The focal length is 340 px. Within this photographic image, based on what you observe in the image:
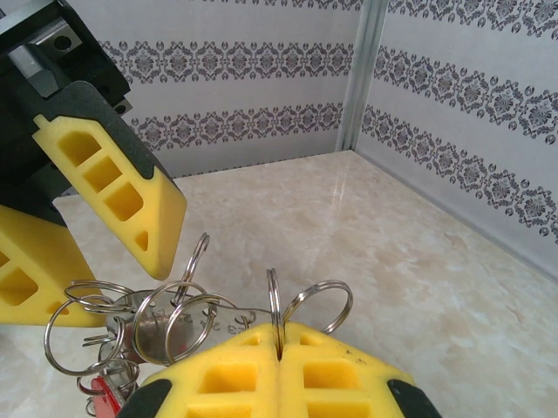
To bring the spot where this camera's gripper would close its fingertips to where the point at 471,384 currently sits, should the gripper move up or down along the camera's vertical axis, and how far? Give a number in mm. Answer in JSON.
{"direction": "down", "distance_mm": 149}

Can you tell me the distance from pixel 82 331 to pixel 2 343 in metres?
0.076

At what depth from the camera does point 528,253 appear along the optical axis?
0.568 meters

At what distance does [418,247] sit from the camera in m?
0.554

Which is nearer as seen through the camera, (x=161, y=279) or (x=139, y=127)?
(x=161, y=279)

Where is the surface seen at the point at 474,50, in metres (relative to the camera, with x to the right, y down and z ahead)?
(0.338, -0.280, 0.587)

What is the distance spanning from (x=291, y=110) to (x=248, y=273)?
45.8 centimetres

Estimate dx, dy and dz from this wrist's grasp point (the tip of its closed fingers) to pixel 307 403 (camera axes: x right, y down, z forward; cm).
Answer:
(0.4, -0.3, -3.5)

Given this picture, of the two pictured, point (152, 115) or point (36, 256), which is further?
point (152, 115)

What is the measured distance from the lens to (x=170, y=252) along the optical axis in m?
0.126

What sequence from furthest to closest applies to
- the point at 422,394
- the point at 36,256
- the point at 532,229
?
the point at 532,229, the point at 36,256, the point at 422,394

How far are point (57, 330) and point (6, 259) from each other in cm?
32.9

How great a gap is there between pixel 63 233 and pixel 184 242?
1.212ft

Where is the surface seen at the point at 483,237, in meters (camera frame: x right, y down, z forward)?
(0.355, 0.043, 0.591)

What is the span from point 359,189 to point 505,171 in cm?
25.3

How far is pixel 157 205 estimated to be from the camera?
0.388ft

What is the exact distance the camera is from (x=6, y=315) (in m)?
0.109

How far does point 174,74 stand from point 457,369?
0.636 metres

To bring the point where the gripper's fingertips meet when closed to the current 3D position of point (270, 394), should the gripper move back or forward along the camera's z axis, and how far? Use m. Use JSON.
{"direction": "back", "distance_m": 0.033}

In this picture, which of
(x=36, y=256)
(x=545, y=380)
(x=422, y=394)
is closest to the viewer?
(x=422, y=394)

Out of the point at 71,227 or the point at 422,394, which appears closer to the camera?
the point at 422,394

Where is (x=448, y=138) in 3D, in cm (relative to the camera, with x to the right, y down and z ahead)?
(33.0, -14.4, 66.4)

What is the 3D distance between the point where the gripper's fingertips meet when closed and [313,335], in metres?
0.015

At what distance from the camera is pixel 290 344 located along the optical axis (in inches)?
3.06

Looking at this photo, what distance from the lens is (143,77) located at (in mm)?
611

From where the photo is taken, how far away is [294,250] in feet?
1.717

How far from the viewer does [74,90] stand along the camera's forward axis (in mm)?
113
